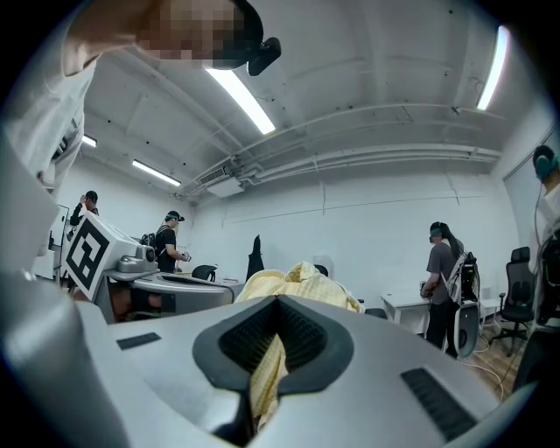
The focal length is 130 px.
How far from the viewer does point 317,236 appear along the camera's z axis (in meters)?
2.072

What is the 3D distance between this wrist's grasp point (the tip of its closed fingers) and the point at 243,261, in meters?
2.707

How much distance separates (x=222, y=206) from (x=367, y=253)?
348.7cm

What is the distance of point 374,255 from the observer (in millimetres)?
1597

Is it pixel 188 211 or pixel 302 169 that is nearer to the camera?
pixel 302 169

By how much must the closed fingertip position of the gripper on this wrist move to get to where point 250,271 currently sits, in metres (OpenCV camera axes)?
(-0.470, 0.682, 1.971)

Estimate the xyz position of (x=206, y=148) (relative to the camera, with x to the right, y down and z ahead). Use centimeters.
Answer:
(-155.5, -167.1, 232.5)

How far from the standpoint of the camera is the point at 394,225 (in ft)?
5.093

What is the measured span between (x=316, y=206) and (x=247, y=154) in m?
1.744

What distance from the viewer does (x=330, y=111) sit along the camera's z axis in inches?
68.51

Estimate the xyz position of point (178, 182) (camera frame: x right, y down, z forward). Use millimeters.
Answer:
(-2273, -1013, 2461)

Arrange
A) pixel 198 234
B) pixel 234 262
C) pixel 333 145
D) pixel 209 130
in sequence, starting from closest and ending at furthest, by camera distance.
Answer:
pixel 209 130 < pixel 333 145 < pixel 234 262 < pixel 198 234

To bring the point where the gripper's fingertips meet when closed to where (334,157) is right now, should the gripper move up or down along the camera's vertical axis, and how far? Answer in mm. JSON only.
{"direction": "up", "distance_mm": 1058}

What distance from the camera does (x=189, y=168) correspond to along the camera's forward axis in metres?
2.814

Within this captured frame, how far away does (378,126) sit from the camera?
5.747 feet

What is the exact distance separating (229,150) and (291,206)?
1.666 meters

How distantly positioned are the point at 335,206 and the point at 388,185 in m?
0.956

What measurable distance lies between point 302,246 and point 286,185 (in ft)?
4.213

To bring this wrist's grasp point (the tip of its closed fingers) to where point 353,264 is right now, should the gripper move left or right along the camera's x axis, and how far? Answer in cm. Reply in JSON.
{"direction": "right", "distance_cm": 107.4}

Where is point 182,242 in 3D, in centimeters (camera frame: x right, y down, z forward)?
(-312.6, 50.3, 365.6)

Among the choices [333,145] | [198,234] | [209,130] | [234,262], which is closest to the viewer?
[209,130]

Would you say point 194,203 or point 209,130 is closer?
point 209,130

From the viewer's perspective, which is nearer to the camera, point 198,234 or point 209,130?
point 209,130

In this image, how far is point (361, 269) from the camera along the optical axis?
1638mm

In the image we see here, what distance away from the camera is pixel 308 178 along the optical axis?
243.1 cm

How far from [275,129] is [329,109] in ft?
4.035

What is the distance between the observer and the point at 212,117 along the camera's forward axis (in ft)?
5.354
